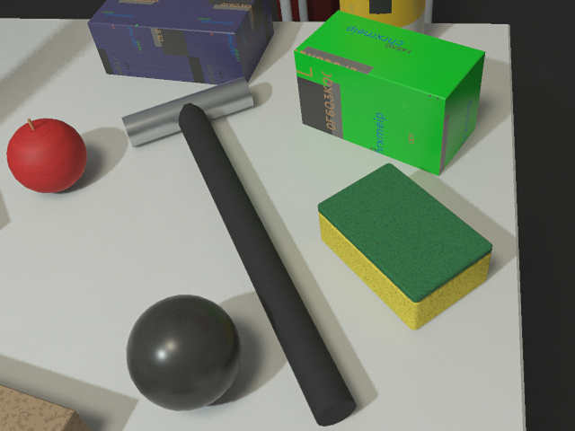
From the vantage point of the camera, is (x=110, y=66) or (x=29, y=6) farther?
(x=29, y=6)

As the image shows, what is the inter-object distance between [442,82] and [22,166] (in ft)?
1.04

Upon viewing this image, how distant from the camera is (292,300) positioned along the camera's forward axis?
0.41 metres

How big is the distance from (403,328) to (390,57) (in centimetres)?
19.9

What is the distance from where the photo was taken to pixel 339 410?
1.210ft

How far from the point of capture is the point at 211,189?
0.49 metres

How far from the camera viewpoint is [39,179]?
1.650 feet

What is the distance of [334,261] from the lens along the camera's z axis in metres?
0.46

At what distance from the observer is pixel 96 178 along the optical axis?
54.3cm

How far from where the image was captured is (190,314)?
36.3 cm

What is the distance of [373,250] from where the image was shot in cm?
41.4

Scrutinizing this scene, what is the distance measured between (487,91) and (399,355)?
269mm

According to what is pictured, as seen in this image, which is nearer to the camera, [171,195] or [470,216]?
[470,216]

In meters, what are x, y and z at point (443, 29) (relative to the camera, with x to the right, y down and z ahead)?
(0.149, -0.179, 0.630)

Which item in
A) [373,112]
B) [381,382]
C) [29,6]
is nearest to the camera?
[381,382]

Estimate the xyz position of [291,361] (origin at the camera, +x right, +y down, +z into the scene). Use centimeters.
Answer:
(0.2, 8.6, 38.9)

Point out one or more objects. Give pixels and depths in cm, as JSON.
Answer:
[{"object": "ball", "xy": [183, 352], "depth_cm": 35.2}, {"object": "sponge", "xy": [404, 244], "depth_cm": 41.4}, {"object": "box", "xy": [182, 39], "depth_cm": 58.0}]

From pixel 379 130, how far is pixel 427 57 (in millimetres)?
65
